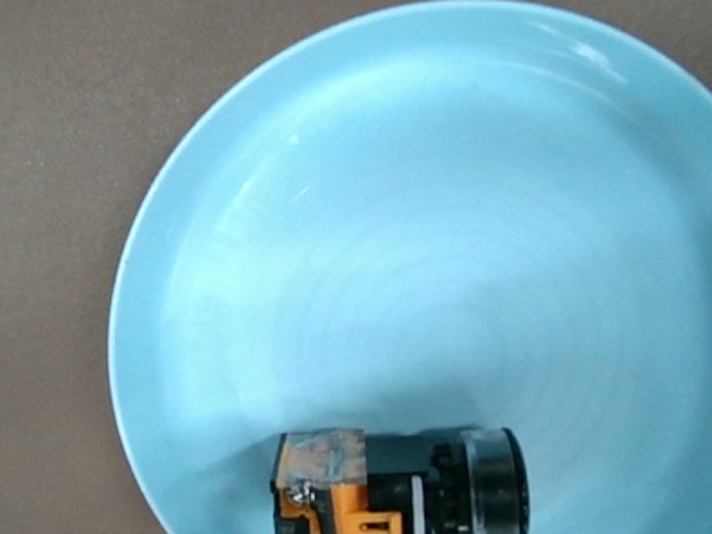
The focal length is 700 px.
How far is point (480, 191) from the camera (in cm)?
19.1
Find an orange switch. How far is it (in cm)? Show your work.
Pixel: (400, 504)
Opposite edges: (274, 511), (528, 488)
Size in the image = √((528 - 274)² + (511 - 488)²) = 255 px
Actual size ≈ 6.7 cm
Depth = focal length × actual size / size in the image = 700 × 6.7 / 255 = 18.4 cm
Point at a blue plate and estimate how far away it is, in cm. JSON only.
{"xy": [534, 173], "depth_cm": 19.0}
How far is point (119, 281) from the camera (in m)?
0.18
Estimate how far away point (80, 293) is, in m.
0.20
